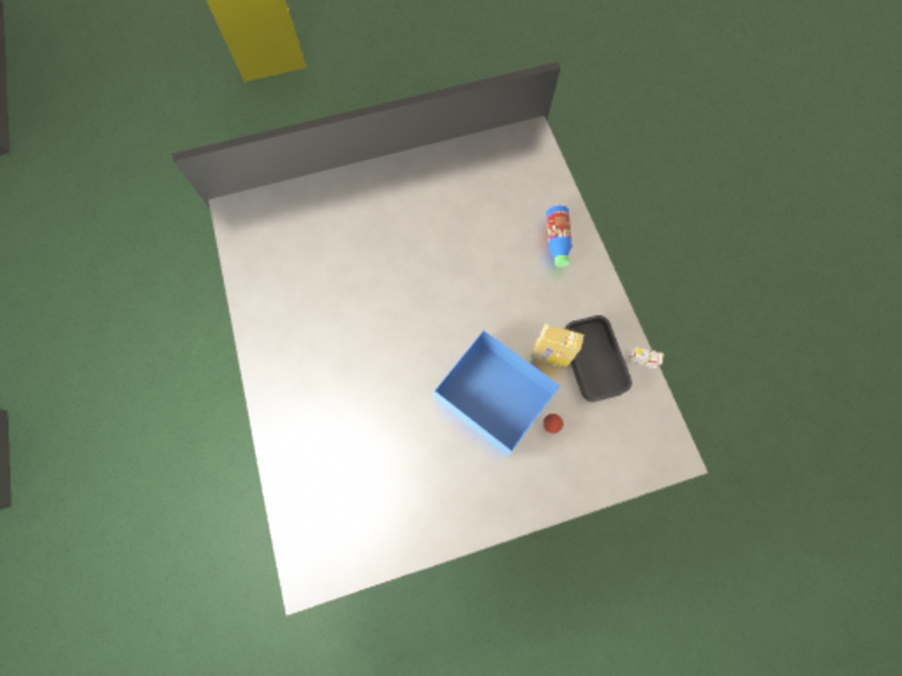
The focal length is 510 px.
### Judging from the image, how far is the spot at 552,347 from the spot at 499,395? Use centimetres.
15.5

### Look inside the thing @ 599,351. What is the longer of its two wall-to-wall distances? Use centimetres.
15.8

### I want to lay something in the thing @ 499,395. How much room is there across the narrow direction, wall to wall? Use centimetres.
15.5

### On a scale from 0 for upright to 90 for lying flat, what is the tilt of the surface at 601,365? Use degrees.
90

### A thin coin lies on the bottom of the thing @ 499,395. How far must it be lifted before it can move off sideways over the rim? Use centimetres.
7.6

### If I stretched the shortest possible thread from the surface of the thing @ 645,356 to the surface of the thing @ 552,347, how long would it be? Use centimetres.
12.9

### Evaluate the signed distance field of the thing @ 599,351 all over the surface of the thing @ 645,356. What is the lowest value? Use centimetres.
2.1

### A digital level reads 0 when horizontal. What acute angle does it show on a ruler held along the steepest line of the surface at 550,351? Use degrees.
89

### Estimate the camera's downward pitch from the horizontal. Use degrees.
71

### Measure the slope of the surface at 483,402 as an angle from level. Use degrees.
0

